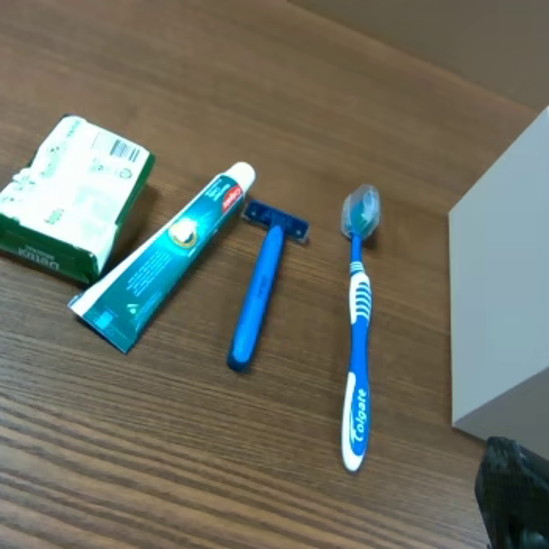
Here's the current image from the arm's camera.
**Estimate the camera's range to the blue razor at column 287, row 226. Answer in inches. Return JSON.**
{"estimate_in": 12.3}

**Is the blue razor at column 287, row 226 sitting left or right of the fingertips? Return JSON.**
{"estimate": "right"}

